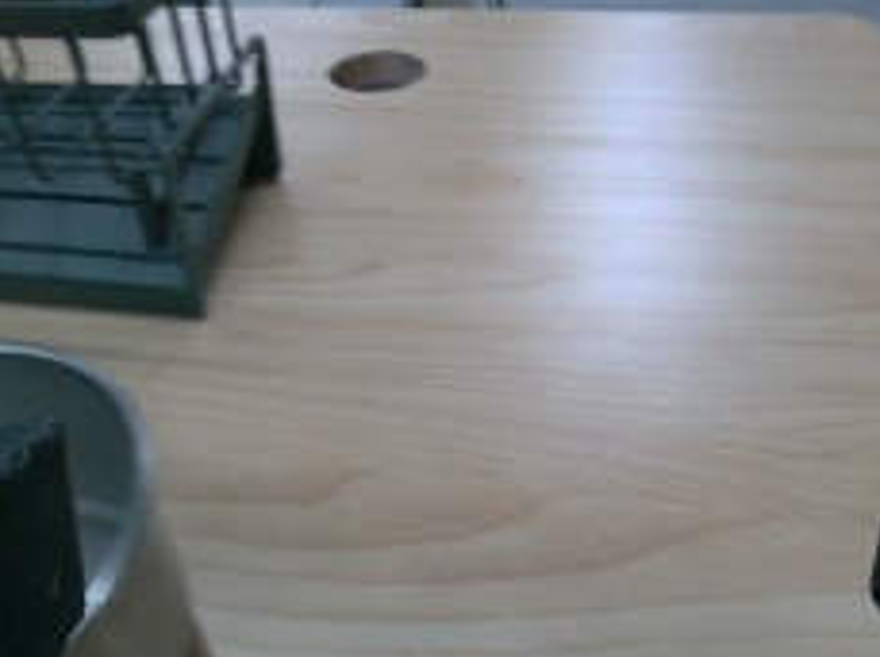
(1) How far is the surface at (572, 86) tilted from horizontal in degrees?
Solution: About 0 degrees.
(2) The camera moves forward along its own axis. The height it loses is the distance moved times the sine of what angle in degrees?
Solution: About 40 degrees.
